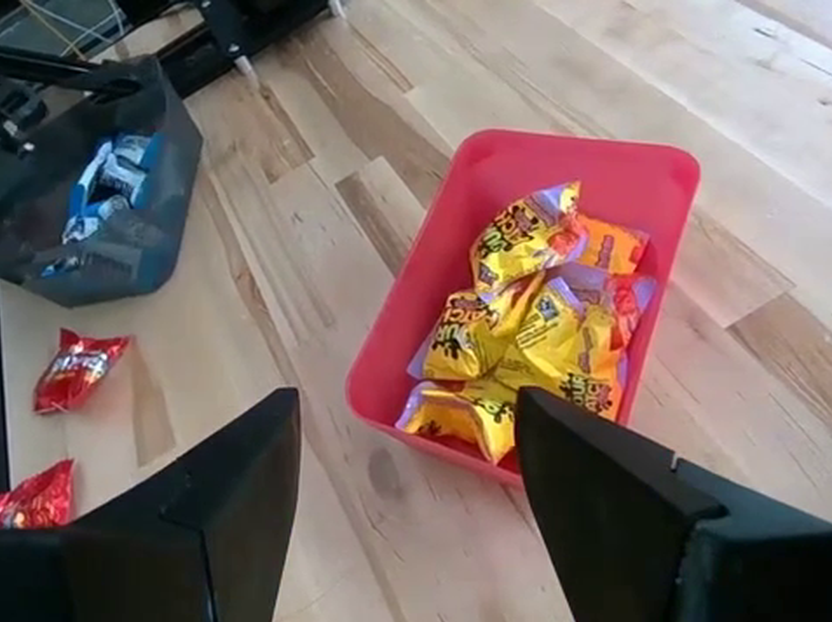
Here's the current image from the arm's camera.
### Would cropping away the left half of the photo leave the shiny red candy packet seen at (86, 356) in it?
No

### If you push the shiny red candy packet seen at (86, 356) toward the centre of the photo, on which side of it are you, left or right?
Left

